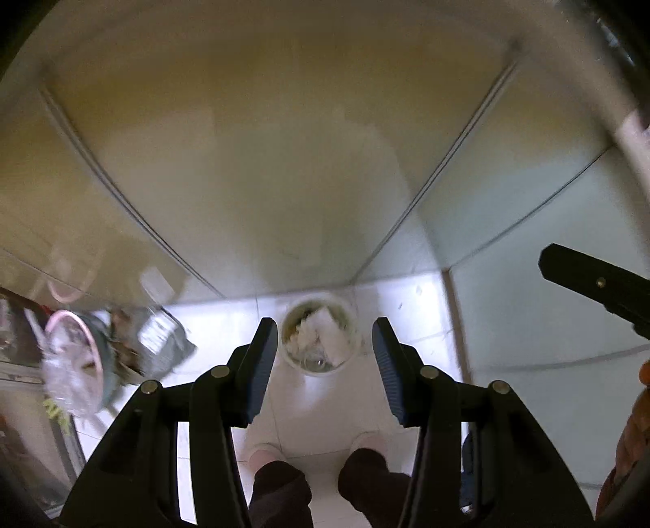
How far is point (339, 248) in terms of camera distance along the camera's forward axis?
444mm

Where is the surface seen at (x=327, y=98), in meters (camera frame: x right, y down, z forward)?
(0.002, -0.119, 0.155)

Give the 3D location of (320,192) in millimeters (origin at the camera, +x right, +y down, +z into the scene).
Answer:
(-5, -78, 278)

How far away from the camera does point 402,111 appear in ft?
0.56

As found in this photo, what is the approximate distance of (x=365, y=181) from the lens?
27.1 cm

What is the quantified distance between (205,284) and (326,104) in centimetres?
47.3

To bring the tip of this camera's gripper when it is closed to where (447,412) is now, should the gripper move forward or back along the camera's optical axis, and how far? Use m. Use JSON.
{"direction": "back", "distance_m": 0.074}

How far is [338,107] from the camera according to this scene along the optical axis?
16.5 cm

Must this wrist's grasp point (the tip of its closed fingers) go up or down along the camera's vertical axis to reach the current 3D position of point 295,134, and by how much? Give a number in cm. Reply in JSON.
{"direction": "up", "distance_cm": 13.8}

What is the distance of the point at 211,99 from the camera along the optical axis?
0.13 metres

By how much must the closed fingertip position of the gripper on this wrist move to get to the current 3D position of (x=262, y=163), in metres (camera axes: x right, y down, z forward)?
(-0.057, -0.124, 0.082)

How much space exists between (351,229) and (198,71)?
1.009 ft

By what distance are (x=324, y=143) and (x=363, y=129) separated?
36 mm

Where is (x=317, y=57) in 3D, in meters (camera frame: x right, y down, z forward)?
(-0.005, -0.130, 0.120)

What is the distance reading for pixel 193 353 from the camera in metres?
0.57

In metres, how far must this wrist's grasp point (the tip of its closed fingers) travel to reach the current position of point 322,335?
0.39

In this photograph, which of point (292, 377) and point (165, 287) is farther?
point (292, 377)

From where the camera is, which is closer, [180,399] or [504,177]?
[180,399]

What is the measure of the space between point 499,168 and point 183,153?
36.2 centimetres

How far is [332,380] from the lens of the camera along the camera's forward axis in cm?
60.0

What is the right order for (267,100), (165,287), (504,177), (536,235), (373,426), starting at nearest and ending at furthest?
(267,100)
(504,177)
(536,235)
(165,287)
(373,426)

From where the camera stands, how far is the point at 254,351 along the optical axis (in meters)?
0.09

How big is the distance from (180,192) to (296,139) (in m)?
0.13

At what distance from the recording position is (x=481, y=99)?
0.15 m

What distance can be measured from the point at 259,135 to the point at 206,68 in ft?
0.25

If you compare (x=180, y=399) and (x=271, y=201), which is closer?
(x=180, y=399)

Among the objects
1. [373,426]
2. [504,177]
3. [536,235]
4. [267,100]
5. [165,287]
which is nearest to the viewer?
[267,100]
